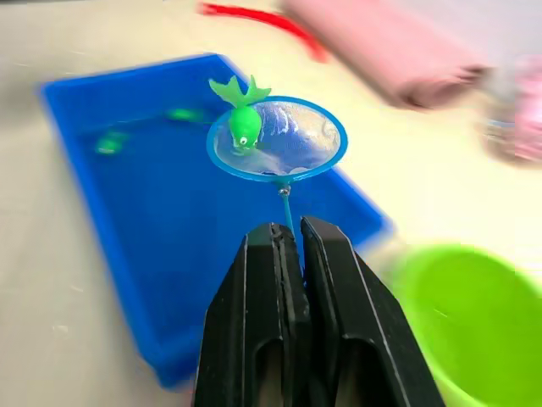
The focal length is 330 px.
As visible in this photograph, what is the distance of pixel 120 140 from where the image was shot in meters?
0.36

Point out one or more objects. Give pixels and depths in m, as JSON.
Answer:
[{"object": "green fish", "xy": [242, 117], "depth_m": 0.187}]

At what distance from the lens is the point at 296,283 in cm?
6.6

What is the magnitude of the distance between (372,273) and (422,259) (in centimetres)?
18.0

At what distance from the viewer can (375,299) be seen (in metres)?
0.06

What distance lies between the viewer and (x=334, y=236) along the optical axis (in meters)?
0.08

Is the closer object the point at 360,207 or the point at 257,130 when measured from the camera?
the point at 257,130

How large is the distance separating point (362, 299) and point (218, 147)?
0.14 meters

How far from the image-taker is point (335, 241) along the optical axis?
75 millimetres

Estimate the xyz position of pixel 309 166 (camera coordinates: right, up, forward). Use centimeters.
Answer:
(1.9, 1.7, 17.2)

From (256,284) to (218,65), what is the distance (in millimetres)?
363

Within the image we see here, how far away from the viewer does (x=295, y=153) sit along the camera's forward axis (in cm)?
17.7

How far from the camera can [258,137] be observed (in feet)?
0.60

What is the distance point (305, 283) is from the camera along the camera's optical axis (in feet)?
0.24

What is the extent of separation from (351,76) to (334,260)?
1.779 ft

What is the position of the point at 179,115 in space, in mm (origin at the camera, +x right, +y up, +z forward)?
(-107, 99, 387)

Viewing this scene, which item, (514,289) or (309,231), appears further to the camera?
(514,289)

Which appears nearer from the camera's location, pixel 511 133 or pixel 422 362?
pixel 422 362
